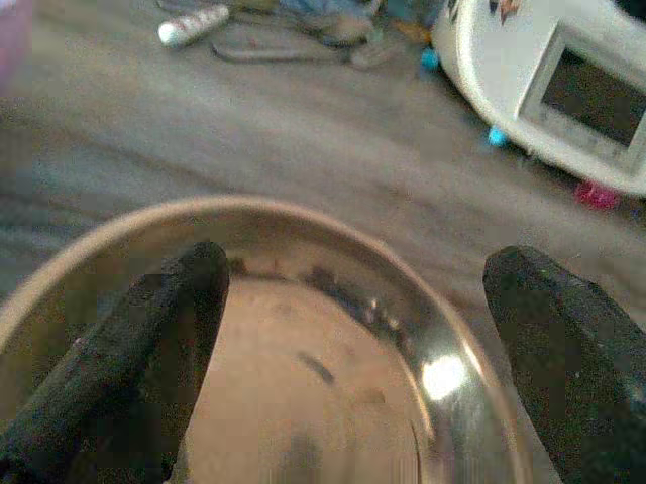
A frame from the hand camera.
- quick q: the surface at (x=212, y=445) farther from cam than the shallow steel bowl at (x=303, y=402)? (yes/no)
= no
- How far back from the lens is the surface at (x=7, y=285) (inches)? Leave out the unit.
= 5.0
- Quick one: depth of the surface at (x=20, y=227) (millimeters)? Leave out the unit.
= 141
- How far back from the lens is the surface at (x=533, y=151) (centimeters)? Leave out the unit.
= 35.7
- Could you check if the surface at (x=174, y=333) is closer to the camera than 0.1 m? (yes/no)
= yes
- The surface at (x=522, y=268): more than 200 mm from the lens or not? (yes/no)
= no
